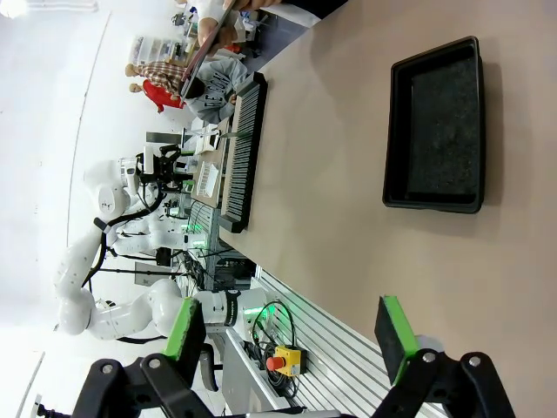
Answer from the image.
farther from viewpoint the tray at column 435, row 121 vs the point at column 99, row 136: the point at column 99, row 136
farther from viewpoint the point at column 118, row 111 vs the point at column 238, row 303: the point at column 118, row 111
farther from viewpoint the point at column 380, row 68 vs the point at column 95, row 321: the point at column 95, row 321
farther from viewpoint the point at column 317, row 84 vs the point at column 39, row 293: the point at column 39, row 293
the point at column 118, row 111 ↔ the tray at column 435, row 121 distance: 537.2 cm
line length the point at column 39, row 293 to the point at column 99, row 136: 301.2 cm
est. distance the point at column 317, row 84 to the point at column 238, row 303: 74.3 cm
